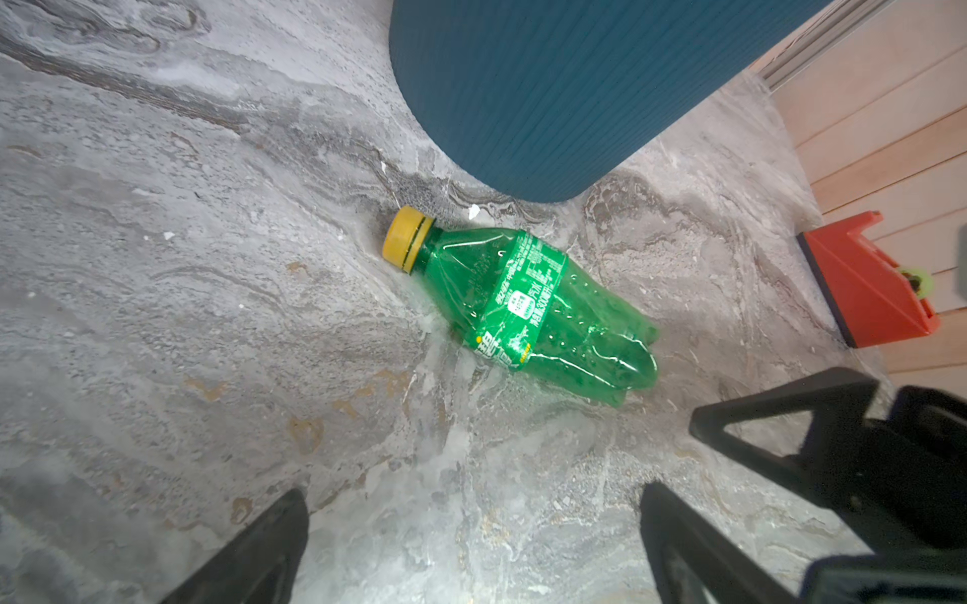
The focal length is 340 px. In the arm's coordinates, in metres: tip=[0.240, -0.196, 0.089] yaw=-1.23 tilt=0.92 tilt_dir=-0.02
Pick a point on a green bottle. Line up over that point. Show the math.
Green bottle: pixel (525, 307)
Spot straight below the gripper: (400, 485)
Gap right in the image ≈ 0.048 m
Gap up in the image ≈ 0.078 m
Image right, in the arm's axes = (cos(yaw), sin(yaw)) = (cos(-1.23), sin(-1.23)) = (0.334, -0.942)
Image up, in the arm's axes = (-sin(yaw), cos(yaw)) = (0.942, 0.334)
Move = gap right · image right + gap up · image up = 0.048 · (0.334, -0.942) + 0.078 · (0.942, 0.334) = (0.090, -0.019) m
Goal = tip + move = (0.240, -0.196) + (0.090, -0.019) = (0.330, -0.215) m
Length of the move = √(0.090² + (-0.019)²) = 0.092 m
Already lined up (within 0.02 m)? 0.092 ≥ 0.02, so no
